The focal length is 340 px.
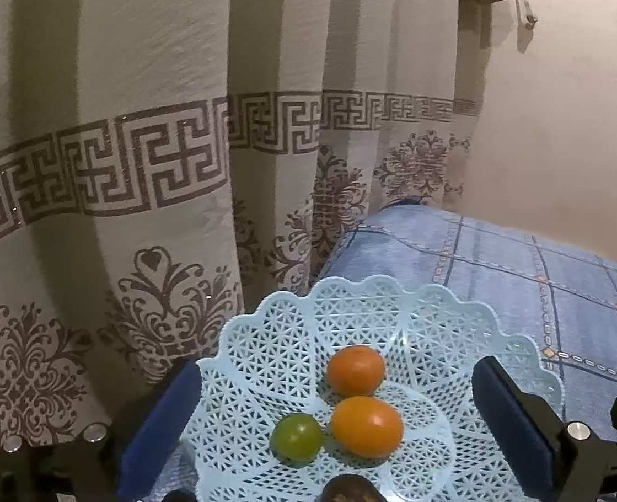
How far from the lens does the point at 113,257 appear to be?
0.166 meters

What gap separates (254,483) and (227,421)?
0.133 ft

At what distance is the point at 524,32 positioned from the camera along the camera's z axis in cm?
75.0

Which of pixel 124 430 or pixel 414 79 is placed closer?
pixel 124 430

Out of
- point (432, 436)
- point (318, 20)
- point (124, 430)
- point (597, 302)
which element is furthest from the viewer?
point (597, 302)

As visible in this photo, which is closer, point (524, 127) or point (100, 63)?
point (100, 63)

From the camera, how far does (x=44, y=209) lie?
162mm

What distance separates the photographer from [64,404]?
0.636 ft

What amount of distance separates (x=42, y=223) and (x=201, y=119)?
12.2cm

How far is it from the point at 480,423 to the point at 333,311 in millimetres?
135

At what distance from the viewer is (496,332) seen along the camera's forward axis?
0.208m

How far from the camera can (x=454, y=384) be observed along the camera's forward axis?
0.214m

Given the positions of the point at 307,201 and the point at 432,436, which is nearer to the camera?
the point at 432,436

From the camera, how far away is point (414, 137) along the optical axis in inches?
22.69

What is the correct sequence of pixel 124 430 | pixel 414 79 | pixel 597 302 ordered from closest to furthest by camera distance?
pixel 124 430 → pixel 597 302 → pixel 414 79

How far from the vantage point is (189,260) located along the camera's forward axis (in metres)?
0.182

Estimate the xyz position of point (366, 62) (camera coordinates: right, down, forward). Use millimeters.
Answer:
(67, -231, 365)

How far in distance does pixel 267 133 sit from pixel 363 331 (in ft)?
0.558

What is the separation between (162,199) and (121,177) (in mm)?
25

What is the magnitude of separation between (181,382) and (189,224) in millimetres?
101

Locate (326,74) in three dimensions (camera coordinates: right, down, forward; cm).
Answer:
(1.7, -20.7, 36.1)

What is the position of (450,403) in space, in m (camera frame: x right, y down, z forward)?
(0.099, 0.107, 0.207)

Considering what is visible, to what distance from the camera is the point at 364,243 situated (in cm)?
40.1
